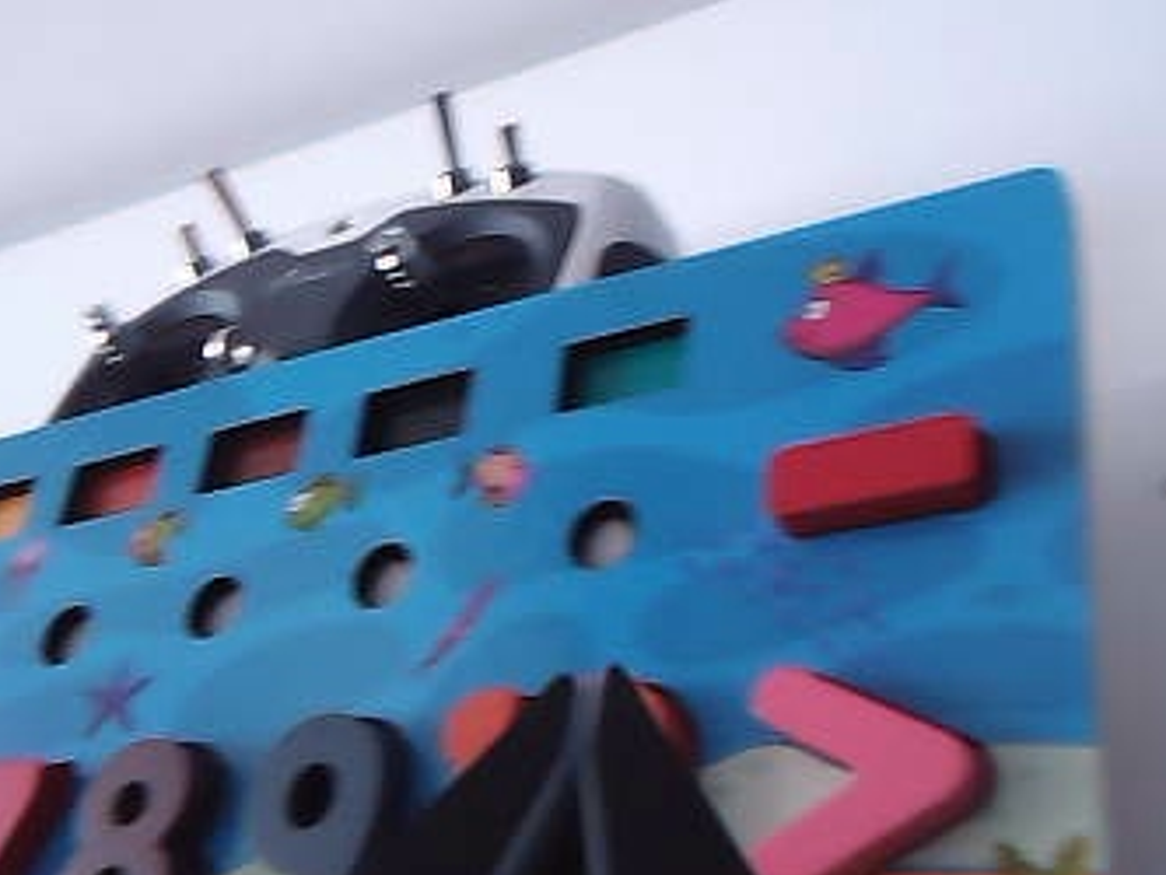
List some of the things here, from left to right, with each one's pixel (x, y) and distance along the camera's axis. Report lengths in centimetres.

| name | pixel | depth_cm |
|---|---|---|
| black remote controller | [519, 232] | 35.0 |
| red wooden minus sign | [880, 474] | 22.8 |

